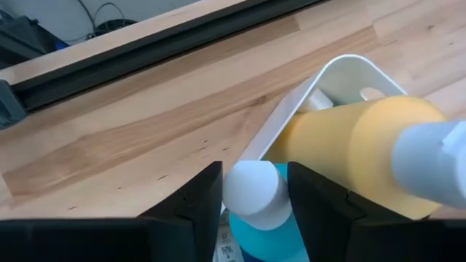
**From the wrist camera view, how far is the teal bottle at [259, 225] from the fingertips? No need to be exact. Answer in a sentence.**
Distance is 23mm.

